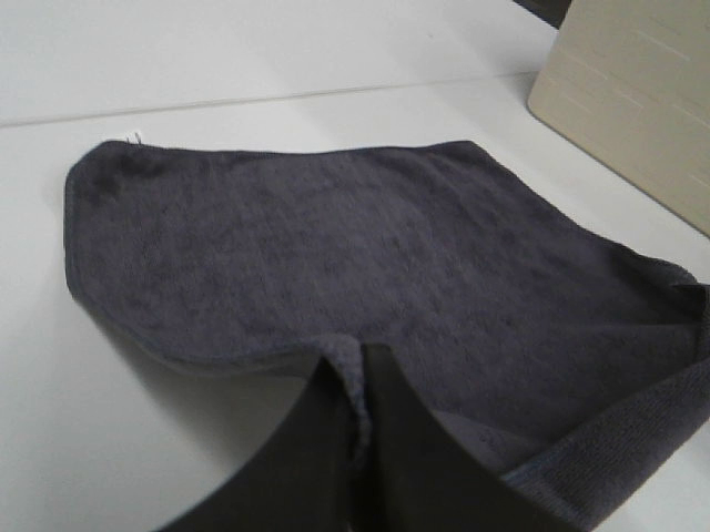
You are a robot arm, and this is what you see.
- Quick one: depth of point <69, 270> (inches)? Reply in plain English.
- The camera sees point <69, 270> at a depth of 10.9 inches.
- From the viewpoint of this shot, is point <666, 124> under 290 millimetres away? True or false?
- False.
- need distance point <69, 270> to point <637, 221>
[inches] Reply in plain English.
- Taking depth into account, point <69, 270> and point <637, 221> are 17.0 inches apart.
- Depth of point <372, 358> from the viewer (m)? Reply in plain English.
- The camera is separated from point <372, 358> by 0.110 metres.
